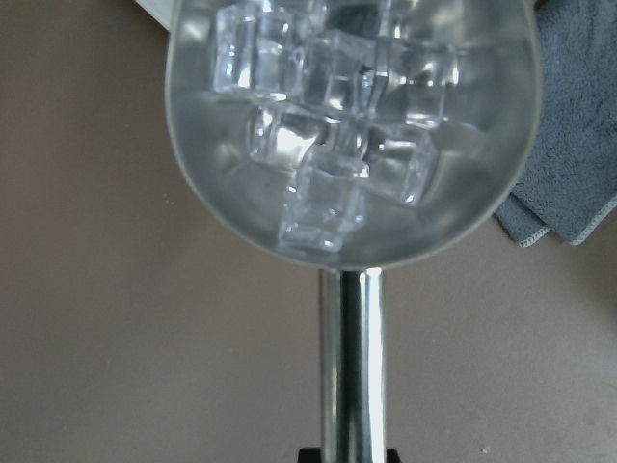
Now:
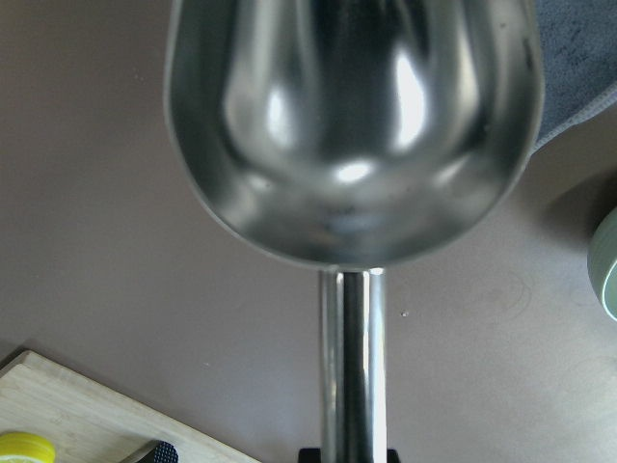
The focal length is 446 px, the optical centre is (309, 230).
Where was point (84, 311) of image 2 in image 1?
out of view
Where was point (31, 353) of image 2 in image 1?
out of view
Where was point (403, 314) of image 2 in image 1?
[483, 451]
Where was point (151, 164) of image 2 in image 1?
[183, 289]
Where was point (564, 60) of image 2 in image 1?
[594, 133]
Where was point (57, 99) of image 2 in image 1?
[92, 232]
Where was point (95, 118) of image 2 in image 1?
[128, 246]
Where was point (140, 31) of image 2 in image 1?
[170, 159]
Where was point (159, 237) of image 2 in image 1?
[192, 372]
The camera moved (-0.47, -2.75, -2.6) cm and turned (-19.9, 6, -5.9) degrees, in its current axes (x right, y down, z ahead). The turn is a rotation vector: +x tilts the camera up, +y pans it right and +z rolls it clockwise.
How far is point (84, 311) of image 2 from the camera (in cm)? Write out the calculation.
Same point in image 1: out of view, so can't triangulate
Estimated depth: about 38.0 cm
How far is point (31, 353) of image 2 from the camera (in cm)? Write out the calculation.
Same point in image 1: out of view, so can't triangulate
Estimated depth: about 39.5 cm
